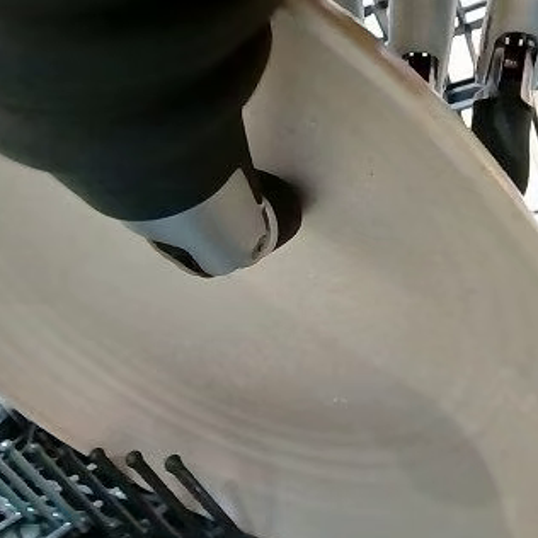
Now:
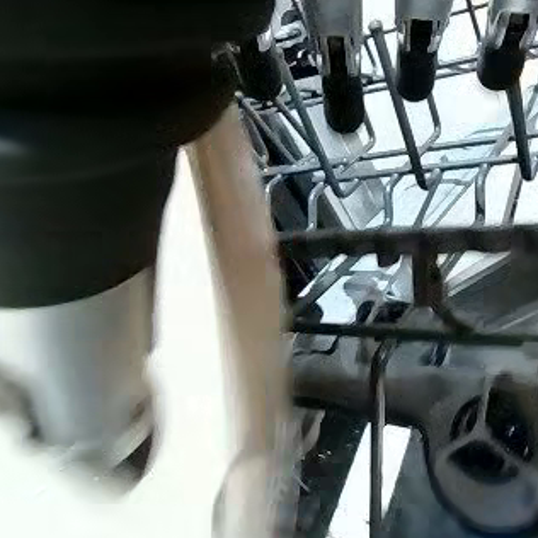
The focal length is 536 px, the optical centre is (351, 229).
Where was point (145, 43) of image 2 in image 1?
on the gripper
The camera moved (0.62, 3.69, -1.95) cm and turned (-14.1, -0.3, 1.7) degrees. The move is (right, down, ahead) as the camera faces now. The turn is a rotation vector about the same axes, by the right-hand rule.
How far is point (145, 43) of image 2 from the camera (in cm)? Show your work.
In image 1: it moves with the camera, so can't triangulate
Depth by eye ≈ 6.4 cm
